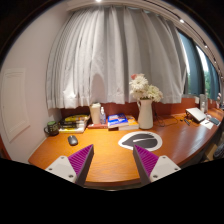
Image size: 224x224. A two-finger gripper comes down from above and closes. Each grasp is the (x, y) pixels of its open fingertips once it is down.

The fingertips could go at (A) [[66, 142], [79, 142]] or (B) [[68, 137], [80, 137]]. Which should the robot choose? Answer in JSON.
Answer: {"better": "A", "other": "slips"}

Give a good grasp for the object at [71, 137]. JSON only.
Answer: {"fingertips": [[67, 143], [78, 139]]}

